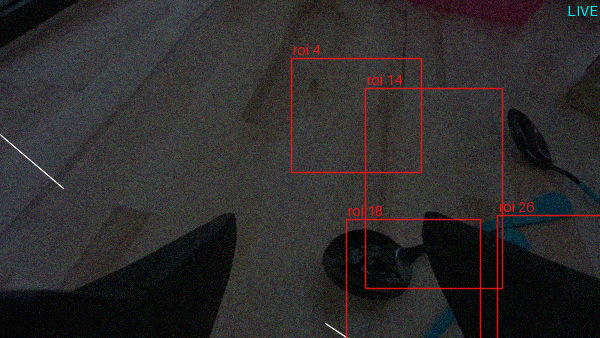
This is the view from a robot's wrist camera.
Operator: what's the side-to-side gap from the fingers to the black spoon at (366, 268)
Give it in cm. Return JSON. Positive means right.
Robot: {"right_cm": 2.2}
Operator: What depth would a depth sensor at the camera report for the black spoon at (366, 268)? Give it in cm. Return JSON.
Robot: {"result_cm": 15.5}
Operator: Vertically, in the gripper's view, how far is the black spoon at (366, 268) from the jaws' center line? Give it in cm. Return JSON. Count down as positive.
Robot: {"down_cm": 4.3}
